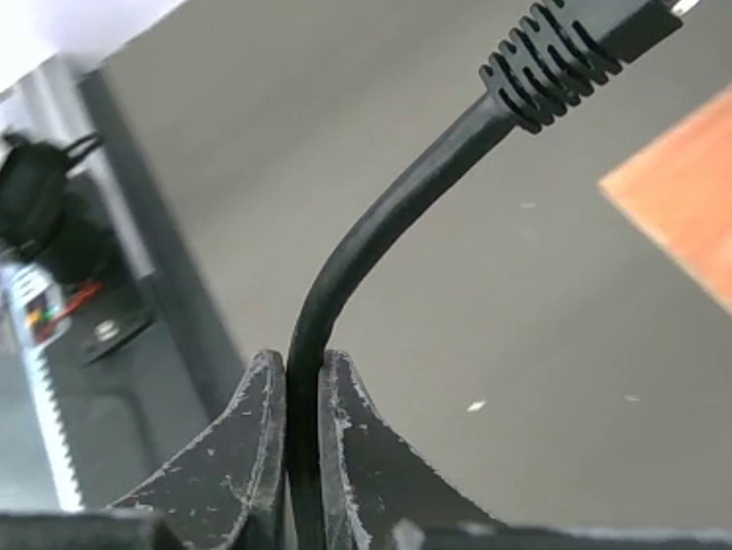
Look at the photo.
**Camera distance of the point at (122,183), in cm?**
69.8 cm.

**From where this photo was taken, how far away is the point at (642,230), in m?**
I'd estimate 0.486 m.

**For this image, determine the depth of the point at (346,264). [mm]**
That's 124 mm.

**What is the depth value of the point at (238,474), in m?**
It's about 0.087 m away.

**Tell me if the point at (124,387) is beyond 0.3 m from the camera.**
Yep.

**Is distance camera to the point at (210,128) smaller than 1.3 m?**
Yep.

